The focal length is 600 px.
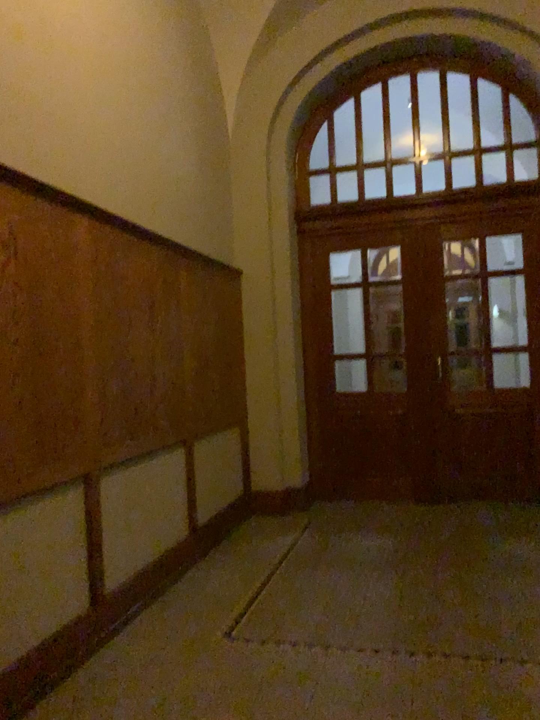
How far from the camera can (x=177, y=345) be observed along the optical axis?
4.16m

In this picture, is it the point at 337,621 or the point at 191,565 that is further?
the point at 191,565

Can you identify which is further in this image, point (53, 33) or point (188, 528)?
point (188, 528)

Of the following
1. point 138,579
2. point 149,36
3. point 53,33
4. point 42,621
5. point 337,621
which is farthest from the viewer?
point 149,36

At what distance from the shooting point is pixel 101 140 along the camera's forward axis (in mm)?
3383

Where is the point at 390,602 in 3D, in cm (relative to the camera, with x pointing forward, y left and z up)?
(343, -69, -142)

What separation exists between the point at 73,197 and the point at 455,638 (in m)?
2.90

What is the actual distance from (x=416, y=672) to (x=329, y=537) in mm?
2073

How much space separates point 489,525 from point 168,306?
3055 mm

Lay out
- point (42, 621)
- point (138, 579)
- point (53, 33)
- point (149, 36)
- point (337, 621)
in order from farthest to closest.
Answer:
point (149, 36) > point (138, 579) > point (337, 621) > point (53, 33) > point (42, 621)

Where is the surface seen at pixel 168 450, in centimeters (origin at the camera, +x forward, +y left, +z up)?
(400, 66, -65)

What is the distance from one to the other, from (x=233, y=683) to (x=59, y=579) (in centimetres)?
92

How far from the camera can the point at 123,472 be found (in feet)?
11.2

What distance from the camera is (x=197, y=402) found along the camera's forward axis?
4.46 metres

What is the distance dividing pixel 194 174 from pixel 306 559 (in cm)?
304

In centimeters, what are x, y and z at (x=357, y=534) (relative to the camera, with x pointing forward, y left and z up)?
(476, -70, -144)

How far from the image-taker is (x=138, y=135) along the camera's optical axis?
3.84m

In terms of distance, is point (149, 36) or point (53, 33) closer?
point (53, 33)

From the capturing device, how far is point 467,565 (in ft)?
13.0

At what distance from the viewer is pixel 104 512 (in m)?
3.21

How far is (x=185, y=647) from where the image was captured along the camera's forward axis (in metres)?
2.99

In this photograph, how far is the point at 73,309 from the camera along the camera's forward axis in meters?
2.97

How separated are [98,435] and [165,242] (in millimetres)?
1512
